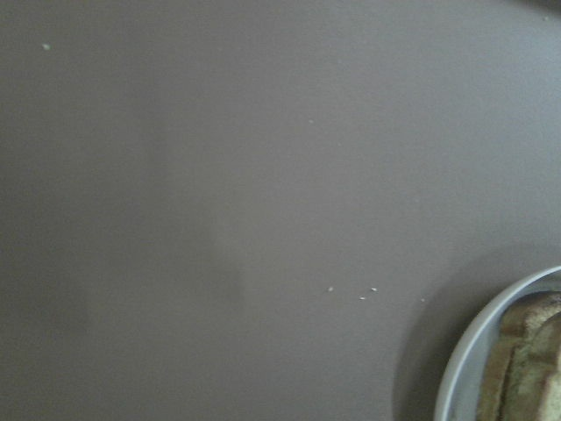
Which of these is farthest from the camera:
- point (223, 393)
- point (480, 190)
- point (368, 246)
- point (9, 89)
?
point (480, 190)

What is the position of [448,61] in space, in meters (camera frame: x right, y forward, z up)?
(0.108, 0.263, 0.097)

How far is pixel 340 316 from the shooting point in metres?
0.242

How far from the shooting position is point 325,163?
23.9 centimetres

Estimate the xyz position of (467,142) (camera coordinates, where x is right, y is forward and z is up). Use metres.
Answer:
(0.122, 0.267, 0.046)

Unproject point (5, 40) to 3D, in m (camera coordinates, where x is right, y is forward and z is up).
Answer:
(-0.132, 0.194, 0.082)

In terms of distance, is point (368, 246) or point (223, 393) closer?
point (223, 393)

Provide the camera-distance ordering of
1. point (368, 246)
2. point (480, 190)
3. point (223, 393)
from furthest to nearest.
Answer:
point (480, 190) → point (368, 246) → point (223, 393)

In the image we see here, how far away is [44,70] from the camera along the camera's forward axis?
7.82 inches

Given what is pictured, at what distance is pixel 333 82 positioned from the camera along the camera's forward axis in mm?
241

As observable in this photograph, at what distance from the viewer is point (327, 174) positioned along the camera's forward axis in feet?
0.787

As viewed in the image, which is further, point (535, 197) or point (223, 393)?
point (535, 197)

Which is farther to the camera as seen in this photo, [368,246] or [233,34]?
[368,246]

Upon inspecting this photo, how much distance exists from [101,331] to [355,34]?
0.218 m

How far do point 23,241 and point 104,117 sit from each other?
72mm

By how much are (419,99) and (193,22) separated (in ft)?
0.469

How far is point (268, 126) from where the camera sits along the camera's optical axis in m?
0.230

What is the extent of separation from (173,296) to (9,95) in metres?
0.126

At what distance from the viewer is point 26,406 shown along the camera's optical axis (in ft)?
0.646

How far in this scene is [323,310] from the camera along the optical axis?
239 millimetres

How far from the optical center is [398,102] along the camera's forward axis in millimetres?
253

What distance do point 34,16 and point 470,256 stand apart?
28.3cm

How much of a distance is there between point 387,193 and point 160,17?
6.35 inches
